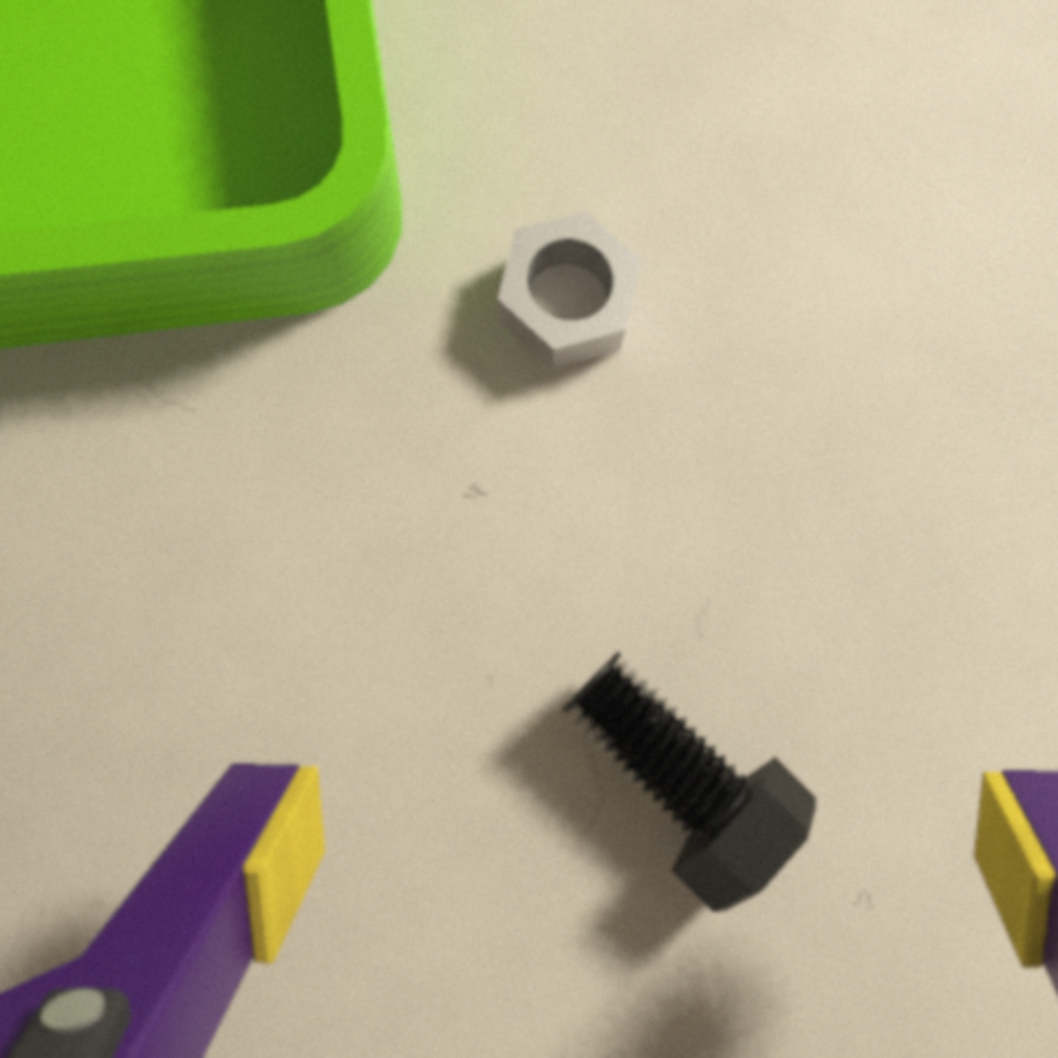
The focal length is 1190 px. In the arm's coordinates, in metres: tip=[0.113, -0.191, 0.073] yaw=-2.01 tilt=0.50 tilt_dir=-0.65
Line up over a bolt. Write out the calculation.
Bolt: pixel (699, 790)
Going straight down, the gripper lands at: (624, 796)
Offset right in the picture ≈ 0.009 m
Offset up in the picture ≈ 0.002 m
Picture right, in the arm's axes = (cos(yaw), sin(yaw)) = (cos(-2.01), sin(-2.01)) = (-0.425, -0.905)
Picture up, in the arm's axes = (-sin(yaw), cos(yaw)) = (0.905, -0.425)
Move = offset right · picture right + offset up · picture up = 0.009 · (-0.425, -0.905) + 0.002 · (0.905, -0.425) = (-0.002, -0.009) m
New position = tip + move = (0.113, -0.191) + (-0.002, -0.009) = (0.111, -0.200) m
Length of the move = √((-0.002)² + (-0.009)²) = 0.009 m
Lined up before moving (within 0.02 m)? 0.009 < 0.02, so yes
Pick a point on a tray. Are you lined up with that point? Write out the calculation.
Tray: pixel (47, 150)
Going straight down, the gripper lands at: (624, 796)
Offset right in the picture ≈ -0.087 m
Offset up in the picture ≈ 0.094 m
Picture right, in the arm's axes = (cos(yaw), sin(yaw)) = (cos(-2.01), sin(-2.01)) = (-0.425, -0.905)
Picture up, in the arm's axes = (-sin(yaw), cos(yaw)) = (0.905, -0.425)
Move = offset right · picture right + offset up · picture up = -0.087 · (-0.425, -0.905) + 0.094 · (0.905, -0.425) = (0.122, 0.039) m
New position = tip + move = (0.113, -0.191) + (0.122, 0.039) = (0.235, -0.152) m
Length of the move = √(0.122² + 0.039²) = 0.128 m
Lined up (within 0.02 m)? 0.128 ≥ 0.02, so no
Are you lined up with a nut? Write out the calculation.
Nut: pixel (574, 250)
Going straight down, the gripper lands at: (624, 796)
Offset right in the picture ≈ -0.010 m
Offset up in the picture ≈ 0.082 m
Picture right, in the arm's axes = (cos(yaw), sin(yaw)) = (cos(-2.01), sin(-2.01)) = (-0.425, -0.905)
Picture up, in the arm's axes = (-sin(yaw), cos(yaw)) = (0.905, -0.425)
Move = offset right · picture right + offset up · picture up = -0.010 · (-0.425, -0.905) + 0.082 · (0.905, -0.425) = (0.078, -0.026) m
New position = tip + move = (0.113, -0.191) + (0.078, -0.026) = (0.191, -0.217) m
Length of the move = √(0.078² + (-0.026)²) = 0.082 m
Lined up (within 0.02 m)? 0.082 ≥ 0.02, so no
